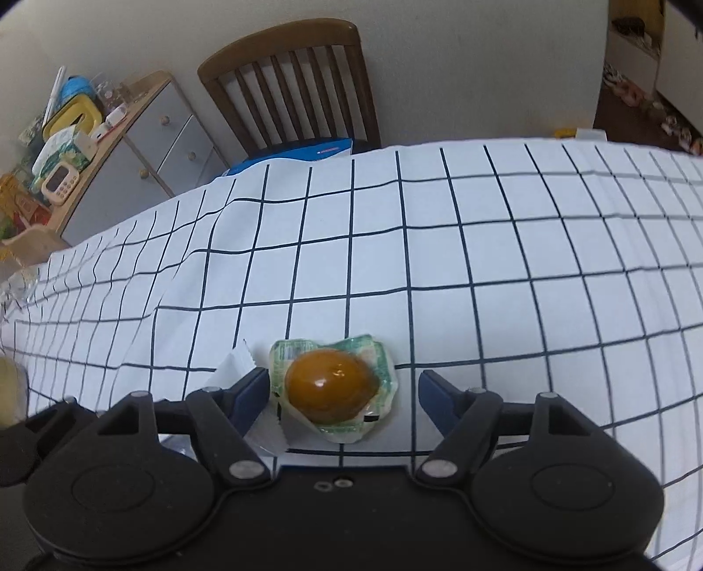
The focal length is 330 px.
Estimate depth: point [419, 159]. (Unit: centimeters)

~24.6 cm

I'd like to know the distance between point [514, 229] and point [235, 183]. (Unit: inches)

~9.3 in

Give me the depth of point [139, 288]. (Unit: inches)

~10.4 in

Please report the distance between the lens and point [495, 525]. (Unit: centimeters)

~3.9 cm

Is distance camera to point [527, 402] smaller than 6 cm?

No

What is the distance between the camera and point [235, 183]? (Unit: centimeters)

~27.4 cm

